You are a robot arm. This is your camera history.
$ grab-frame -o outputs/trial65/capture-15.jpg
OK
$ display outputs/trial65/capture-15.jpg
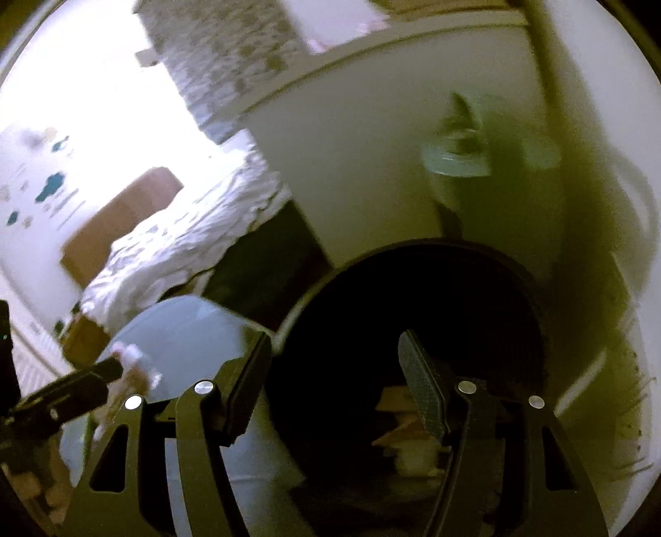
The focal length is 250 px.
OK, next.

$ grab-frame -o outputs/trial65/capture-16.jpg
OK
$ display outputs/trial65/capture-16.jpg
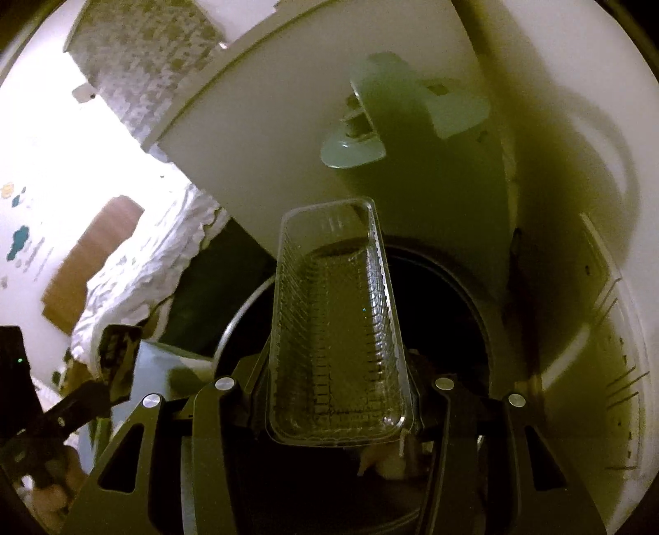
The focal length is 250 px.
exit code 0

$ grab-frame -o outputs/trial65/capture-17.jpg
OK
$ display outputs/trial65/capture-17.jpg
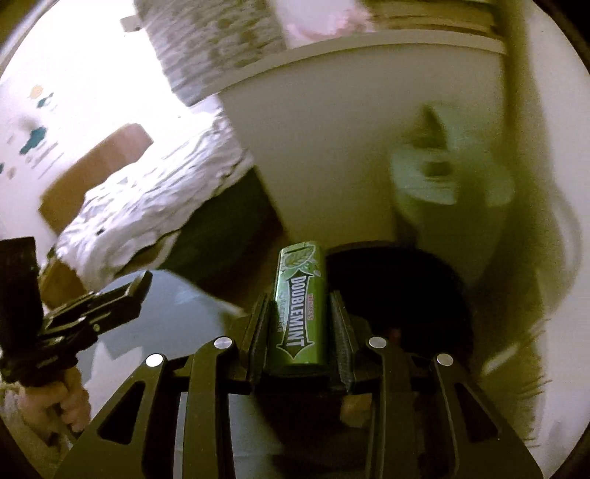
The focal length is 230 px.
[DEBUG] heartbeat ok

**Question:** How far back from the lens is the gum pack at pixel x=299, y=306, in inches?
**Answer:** approx. 4.3 in

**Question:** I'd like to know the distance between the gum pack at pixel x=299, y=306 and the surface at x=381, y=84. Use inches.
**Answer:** approx. 14.5 in

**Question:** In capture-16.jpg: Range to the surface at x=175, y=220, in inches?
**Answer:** approx. 49.7 in

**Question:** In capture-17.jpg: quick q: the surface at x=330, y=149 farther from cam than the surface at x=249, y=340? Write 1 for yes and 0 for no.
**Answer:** 1

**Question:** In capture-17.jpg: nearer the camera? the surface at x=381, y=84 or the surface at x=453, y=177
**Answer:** the surface at x=453, y=177

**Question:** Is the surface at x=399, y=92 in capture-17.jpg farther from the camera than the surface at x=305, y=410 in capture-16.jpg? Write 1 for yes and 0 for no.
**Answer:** 1

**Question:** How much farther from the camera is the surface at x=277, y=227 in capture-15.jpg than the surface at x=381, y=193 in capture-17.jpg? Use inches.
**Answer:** 16.7 in

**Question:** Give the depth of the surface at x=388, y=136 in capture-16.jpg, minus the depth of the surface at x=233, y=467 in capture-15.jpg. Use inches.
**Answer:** 1.3 in

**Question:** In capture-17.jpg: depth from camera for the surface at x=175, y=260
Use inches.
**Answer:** approx. 24.9 in

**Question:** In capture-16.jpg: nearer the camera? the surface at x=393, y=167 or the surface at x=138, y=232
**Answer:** the surface at x=393, y=167

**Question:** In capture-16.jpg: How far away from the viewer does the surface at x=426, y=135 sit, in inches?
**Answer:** approx. 5.5 in

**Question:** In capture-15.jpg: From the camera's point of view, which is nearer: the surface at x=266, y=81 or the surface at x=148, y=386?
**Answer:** the surface at x=148, y=386

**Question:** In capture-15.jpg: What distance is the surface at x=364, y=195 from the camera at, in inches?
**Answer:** approx. 19.5 in

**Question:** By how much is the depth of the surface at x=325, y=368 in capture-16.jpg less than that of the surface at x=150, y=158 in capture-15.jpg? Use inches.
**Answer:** 78.5 in

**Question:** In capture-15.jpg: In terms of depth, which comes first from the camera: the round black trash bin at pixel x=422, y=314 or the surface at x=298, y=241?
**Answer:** the round black trash bin at pixel x=422, y=314

